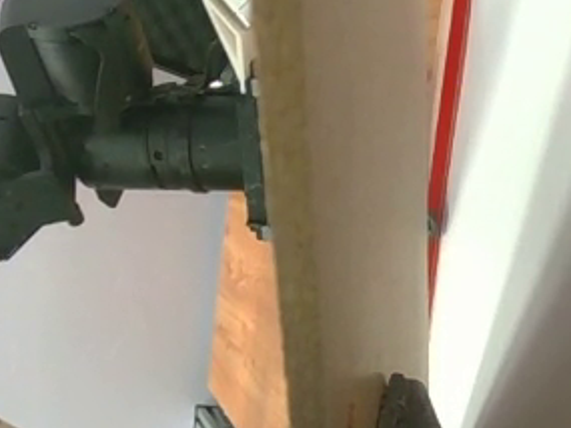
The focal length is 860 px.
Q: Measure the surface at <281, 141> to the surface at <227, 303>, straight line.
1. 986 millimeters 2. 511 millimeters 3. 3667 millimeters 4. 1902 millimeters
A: 1. 986 millimeters
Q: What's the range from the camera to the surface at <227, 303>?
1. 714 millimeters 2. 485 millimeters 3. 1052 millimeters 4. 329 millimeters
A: 3. 1052 millimeters
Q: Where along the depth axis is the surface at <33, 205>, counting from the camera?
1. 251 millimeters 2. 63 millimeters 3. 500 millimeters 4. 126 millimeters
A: 3. 500 millimeters
